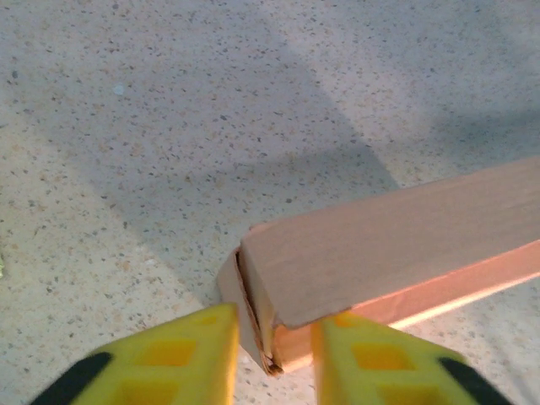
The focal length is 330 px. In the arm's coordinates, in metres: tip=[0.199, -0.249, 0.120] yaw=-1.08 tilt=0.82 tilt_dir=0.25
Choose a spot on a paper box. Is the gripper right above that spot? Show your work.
Paper box: at (379, 245)
Where the gripper would land: (274, 322)
Error right in the picture ≈ 0.031 m
Error up in the picture ≈ 0.022 m
Picture right, in the arm's axes = (cos(yaw), sin(yaw)) = (cos(-1.08), sin(-1.08)) = (0.471, -0.882)
Picture up, in the arm's axes = (-sin(yaw), cos(yaw)) = (0.882, 0.471)
Move = error right · picture right + error up · picture up = 0.031 · (0.471, -0.882) + 0.022 · (0.882, 0.471) = (0.034, -0.017) m
New position = tip + move = (0.199, -0.249) + (0.034, -0.017) = (0.233, -0.266) m
Length of the move = √(0.034² + (-0.017)²) = 0.038 m
Lined up (within 0.02 m)? 0.038 ≥ 0.02, so no
